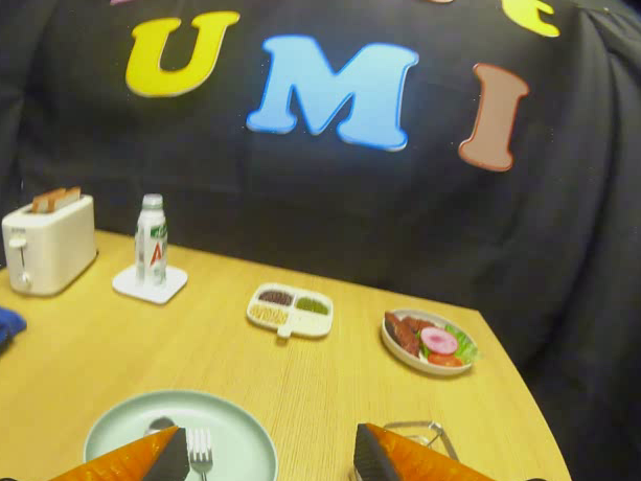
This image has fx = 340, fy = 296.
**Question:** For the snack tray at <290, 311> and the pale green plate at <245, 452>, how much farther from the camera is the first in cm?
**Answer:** ~33.6 centimeters

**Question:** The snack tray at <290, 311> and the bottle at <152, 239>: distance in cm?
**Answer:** ~30.1 centimeters

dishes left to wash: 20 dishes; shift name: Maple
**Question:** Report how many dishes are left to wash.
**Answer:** There are 20 dishes left to wash.

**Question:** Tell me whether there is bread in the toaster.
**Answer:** Yes, there is bread sticking out of the toaster.

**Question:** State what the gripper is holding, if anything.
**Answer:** The gripper doesn't appear to be holding anything.

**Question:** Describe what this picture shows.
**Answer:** A gripper with orange fingers faces a wooden table set with a toaster, a bottle, a divided tray and plates, in front of a black curtain with colorful letters.

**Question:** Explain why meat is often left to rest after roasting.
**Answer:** Resting lets the juices settle back through the meat, so less runs out when it is cut.

